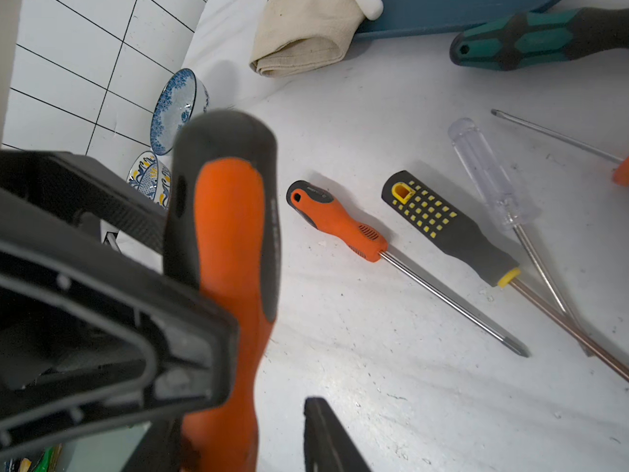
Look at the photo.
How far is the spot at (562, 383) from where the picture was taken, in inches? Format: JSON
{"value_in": 8.2}
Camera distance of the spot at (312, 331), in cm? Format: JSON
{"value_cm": 30.0}
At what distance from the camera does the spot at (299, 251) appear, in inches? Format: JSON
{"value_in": 12.8}
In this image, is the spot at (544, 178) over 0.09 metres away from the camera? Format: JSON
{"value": true}
